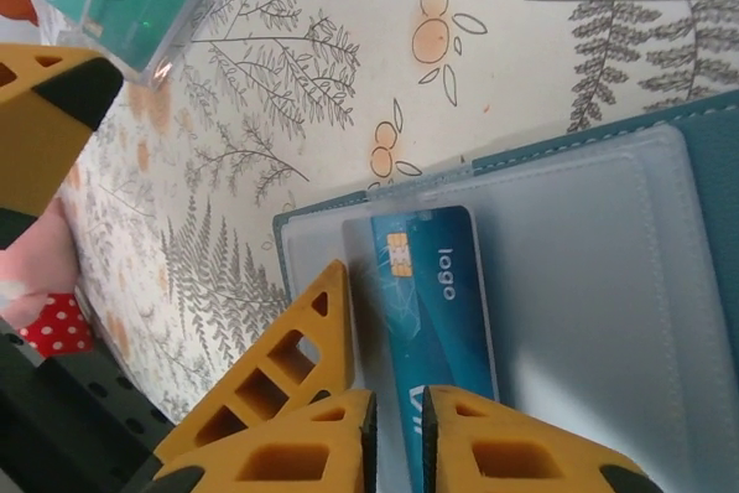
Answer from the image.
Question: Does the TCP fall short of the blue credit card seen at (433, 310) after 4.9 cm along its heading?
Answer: No.

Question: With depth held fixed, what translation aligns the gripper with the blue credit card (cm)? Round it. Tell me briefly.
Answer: Slide 1 cm right and 1 cm up.

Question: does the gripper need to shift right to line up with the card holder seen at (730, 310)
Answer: Yes.

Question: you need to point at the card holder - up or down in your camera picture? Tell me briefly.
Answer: Up.

